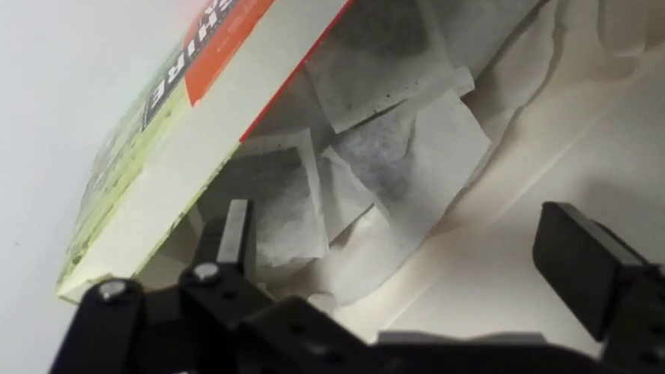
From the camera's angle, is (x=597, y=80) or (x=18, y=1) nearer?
(x=597, y=80)

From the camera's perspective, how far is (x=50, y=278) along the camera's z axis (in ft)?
1.117

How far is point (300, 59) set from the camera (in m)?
0.176

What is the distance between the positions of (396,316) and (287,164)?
0.301 feet

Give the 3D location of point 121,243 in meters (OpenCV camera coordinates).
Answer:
(-0.075, 0.020, 0.195)

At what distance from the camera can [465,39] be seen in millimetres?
254

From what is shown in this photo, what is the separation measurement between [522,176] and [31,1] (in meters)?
0.245

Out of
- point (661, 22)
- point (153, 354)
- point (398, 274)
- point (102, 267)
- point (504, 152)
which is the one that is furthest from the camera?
point (398, 274)

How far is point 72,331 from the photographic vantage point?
94mm

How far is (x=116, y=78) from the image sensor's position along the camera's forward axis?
0.945 feet

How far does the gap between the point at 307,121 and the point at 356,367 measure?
16.6 cm

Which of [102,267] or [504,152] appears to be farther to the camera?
[504,152]

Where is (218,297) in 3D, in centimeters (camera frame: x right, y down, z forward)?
(-2.2, 2.1, 10.7)

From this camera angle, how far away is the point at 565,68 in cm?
24.3

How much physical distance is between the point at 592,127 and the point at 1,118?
0.286 meters

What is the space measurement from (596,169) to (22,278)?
32.2 cm

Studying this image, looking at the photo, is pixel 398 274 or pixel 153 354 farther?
pixel 398 274

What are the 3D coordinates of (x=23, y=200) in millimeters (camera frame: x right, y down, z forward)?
(-177, 8, 309)

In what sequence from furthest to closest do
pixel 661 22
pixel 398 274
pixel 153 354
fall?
pixel 398 274 > pixel 661 22 > pixel 153 354

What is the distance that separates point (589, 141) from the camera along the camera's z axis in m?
0.230

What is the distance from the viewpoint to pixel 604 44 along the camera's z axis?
0.228 m

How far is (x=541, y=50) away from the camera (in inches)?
9.83

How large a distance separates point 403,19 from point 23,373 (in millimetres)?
341
